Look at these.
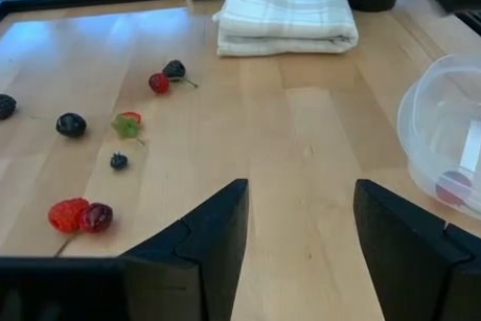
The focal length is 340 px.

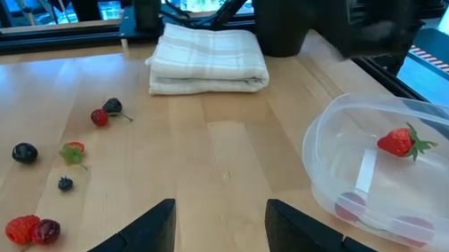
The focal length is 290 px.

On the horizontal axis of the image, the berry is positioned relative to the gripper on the left.
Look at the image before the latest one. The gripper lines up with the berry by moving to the left.
